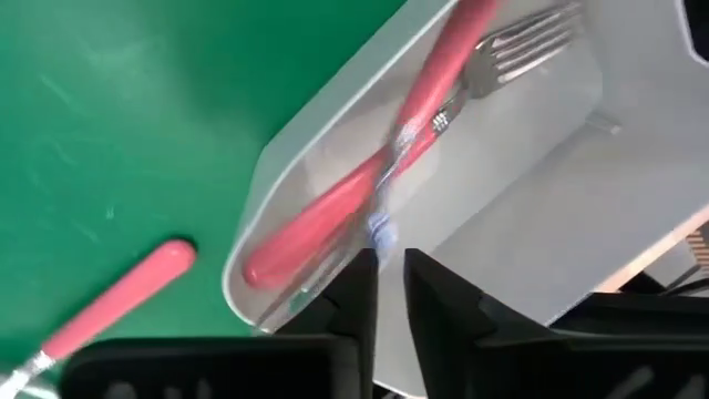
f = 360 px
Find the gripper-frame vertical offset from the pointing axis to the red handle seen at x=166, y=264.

0.037 m down

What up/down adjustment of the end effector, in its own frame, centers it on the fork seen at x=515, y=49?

0.067 m up

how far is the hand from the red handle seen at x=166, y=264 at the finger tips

About 0.133 m

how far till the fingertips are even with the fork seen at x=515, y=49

About 0.093 m

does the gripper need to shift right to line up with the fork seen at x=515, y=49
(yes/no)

Yes

